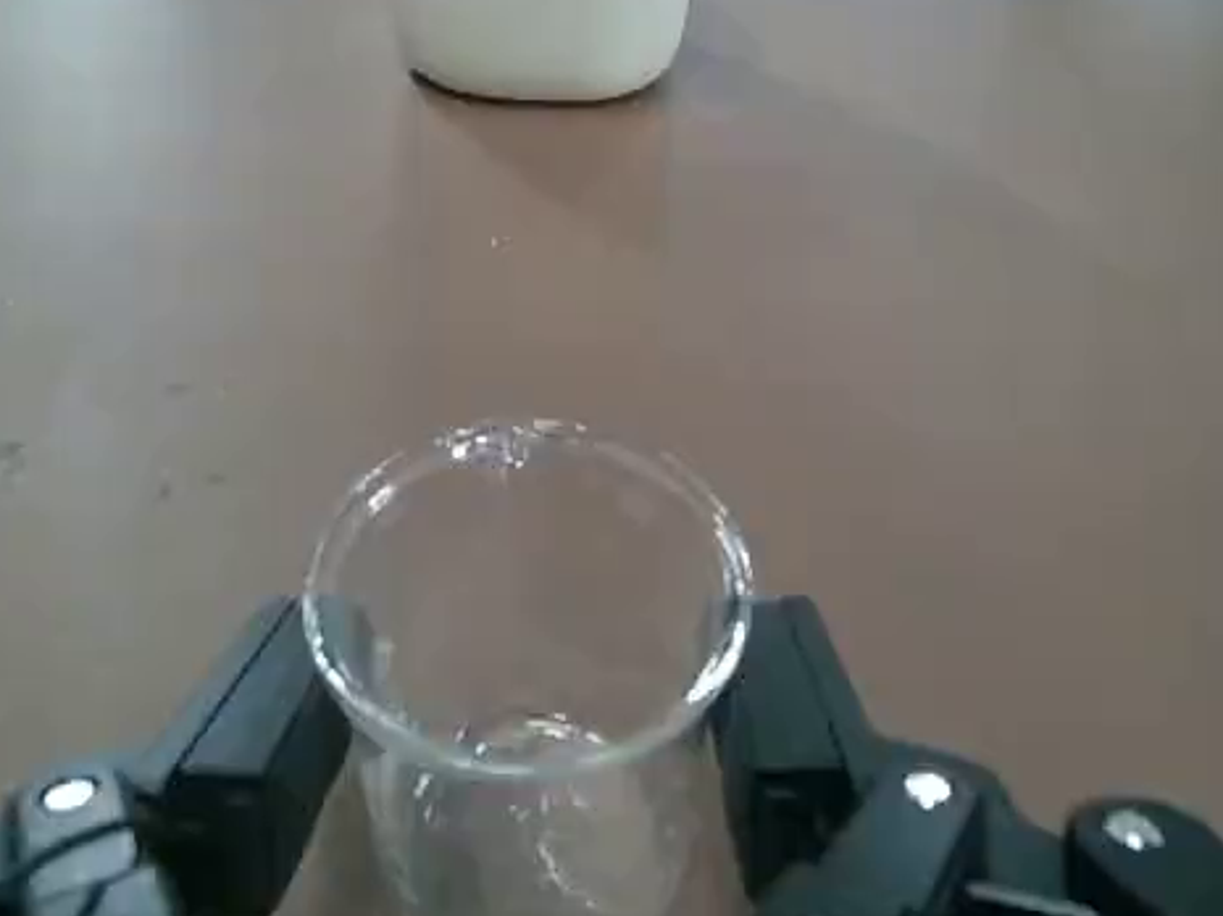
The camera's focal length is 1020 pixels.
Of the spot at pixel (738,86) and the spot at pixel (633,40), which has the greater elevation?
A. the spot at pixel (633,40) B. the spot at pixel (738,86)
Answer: A
